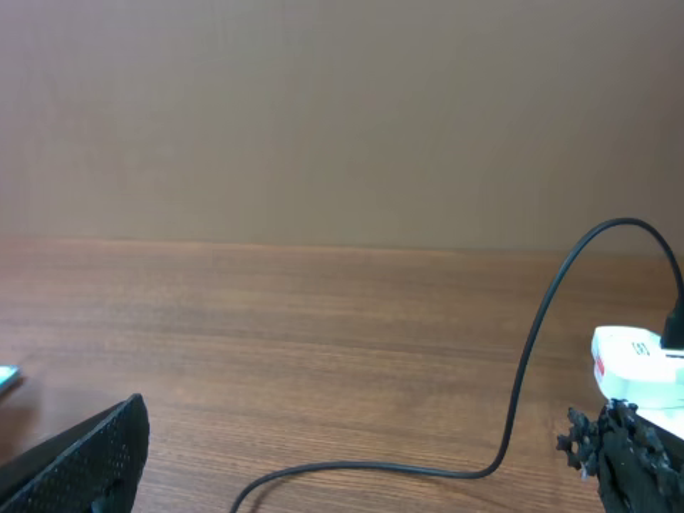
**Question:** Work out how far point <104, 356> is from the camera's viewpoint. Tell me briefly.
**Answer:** Depth: 44.9 cm.

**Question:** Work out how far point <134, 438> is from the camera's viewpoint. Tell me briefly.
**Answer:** Depth: 9.2 cm.

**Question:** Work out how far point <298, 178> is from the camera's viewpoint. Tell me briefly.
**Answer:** Depth: 62.1 cm.

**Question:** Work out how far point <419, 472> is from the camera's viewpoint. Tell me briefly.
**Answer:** Depth: 30.0 cm.

